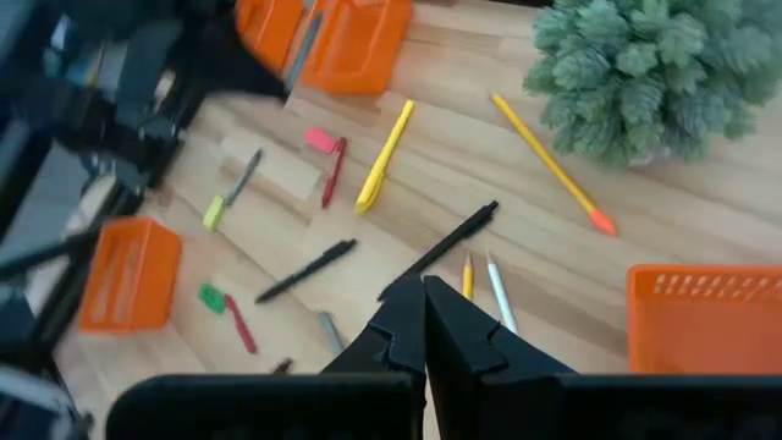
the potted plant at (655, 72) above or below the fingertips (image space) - Above.
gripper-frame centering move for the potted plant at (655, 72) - Right by 14.0 cm, up by 5.7 cm.
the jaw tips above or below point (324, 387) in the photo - Above.
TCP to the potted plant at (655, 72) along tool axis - 14.1 cm.
